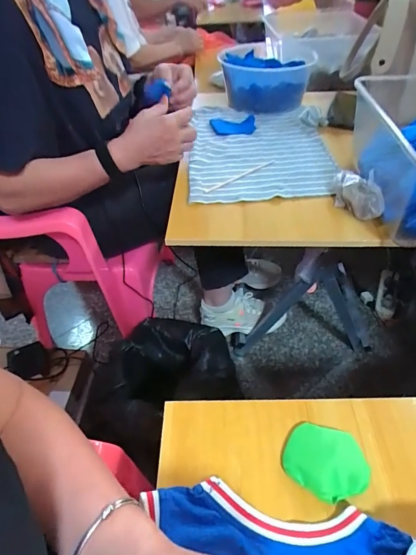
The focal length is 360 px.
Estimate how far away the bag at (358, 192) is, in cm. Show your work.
Endpoints: (334, 195), (383, 195)
Physical size ≈ 7.9 cm
Size in the image = 383 − 334 = 49 px
Depth = focal length × physical size / size in the image = 360 × 7.9 / 49 = 58.0 cm
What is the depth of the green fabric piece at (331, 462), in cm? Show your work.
Endpoints: (281, 464), (368, 464)
Physical size ≈ 8.3 cm
Size in the image = 368 − 281 = 87 px
Depth = focal length × physical size / size in the image = 360 × 8.3 / 87 = 34.3 cm
